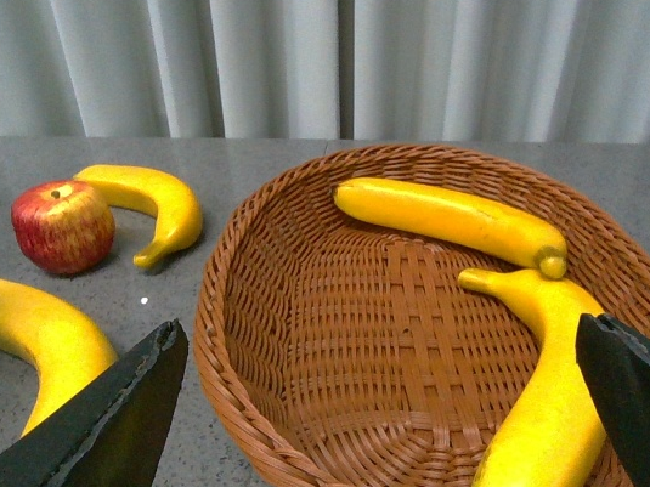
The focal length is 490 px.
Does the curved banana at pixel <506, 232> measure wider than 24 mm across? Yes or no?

Yes.

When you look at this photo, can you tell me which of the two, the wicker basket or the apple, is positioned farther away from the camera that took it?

The apple.

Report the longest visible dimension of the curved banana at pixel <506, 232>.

175 mm.

